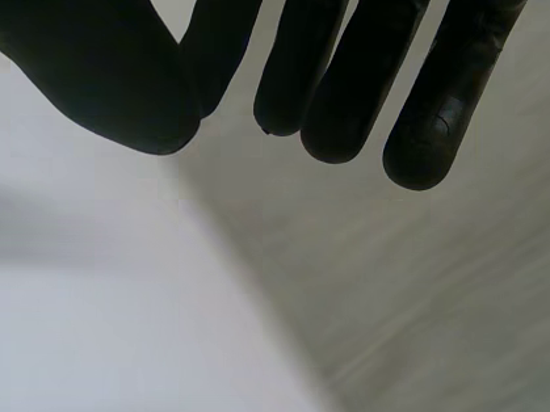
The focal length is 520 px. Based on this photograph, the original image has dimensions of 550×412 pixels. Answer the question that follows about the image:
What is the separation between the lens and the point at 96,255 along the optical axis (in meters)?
0.545

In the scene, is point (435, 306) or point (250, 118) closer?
point (435, 306)

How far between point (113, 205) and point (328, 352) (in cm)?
33.1

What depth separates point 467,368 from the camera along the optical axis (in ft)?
1.943

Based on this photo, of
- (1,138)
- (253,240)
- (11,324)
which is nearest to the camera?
(11,324)

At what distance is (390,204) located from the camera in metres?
0.671

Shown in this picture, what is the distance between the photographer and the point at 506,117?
0.617 m

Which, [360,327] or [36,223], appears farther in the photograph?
[360,327]

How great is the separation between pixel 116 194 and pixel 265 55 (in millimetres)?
334

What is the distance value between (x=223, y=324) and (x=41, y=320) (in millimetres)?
247

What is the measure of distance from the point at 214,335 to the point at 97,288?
6.10 inches

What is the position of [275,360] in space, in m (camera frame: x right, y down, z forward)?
(-0.001, 0.193, 0.662)

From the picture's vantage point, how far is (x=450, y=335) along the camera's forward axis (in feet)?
1.994

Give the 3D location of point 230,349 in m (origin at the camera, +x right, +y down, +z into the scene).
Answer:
(-0.052, 0.166, 0.609)

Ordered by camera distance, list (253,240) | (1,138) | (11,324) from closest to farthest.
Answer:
(11,324) < (1,138) < (253,240)

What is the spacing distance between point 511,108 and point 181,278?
1.463 ft

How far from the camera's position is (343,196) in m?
0.707

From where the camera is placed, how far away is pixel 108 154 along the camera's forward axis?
28.87 inches

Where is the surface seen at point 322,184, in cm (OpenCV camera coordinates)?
(6.5, -3.1, 72.7)

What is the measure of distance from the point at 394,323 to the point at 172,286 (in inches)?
10.68

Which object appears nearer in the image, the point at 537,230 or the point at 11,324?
the point at 11,324

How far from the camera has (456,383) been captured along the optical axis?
0.596 meters

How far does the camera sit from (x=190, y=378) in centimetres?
52.0
